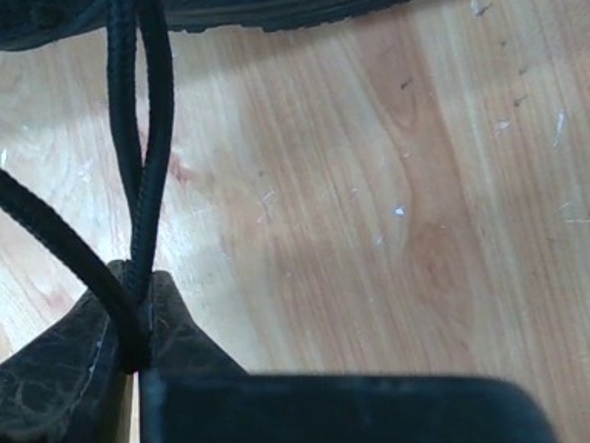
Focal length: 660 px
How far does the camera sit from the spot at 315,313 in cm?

The spot at 315,313 sits about 17.9 cm away.

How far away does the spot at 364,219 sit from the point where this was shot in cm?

Looks like 17.2 cm.

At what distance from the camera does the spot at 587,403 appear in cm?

Approximately 18.2 cm.

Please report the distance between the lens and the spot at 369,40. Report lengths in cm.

I'd estimate 16.1 cm.

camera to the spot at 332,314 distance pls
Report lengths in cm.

17.9 cm or so.

